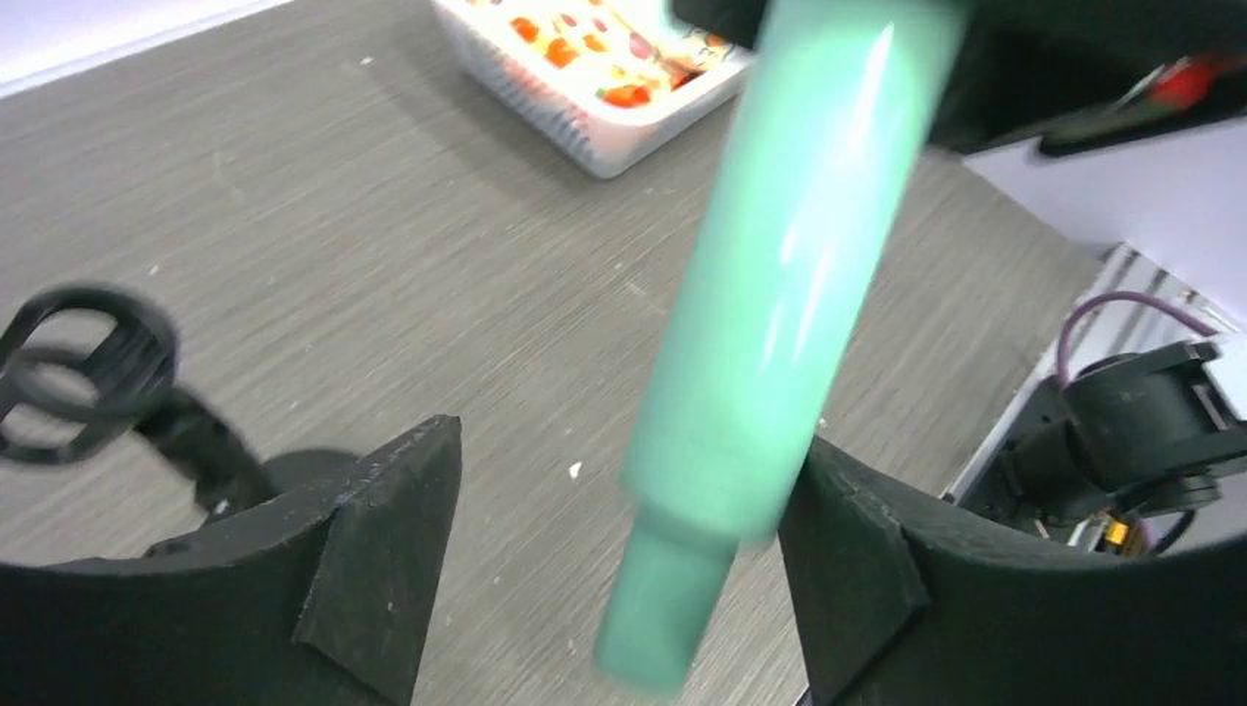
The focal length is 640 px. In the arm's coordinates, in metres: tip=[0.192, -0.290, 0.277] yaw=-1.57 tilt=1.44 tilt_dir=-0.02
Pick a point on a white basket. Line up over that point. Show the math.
White basket: pixel (603, 133)
Spot straight below the gripper: (612, 432)
Gap right in the image ≈ 0.018 m
Gap up in the image ≈ 0.326 m
Image right, in the arm's axes = (cos(yaw), sin(yaw)) = (cos(-1.57), sin(-1.57)) = (0.001, -1.000)
Image up, in the arm's axes = (-sin(yaw), cos(yaw)) = (1.000, 0.001)
Move = gap right × image right + gap up × image up = 0.018 × (0.001, -1.000) + 0.326 × (1.000, 0.001) = (0.326, -0.018) m
Goal = tip + move = (0.192, -0.290) + (0.326, -0.018) = (0.518, -0.308) m
Distance to move = √(0.326² + (-0.018)²) = 0.326 m
Lined up before moving (within 0.02 m)? 0.326 ≥ 0.02, so no
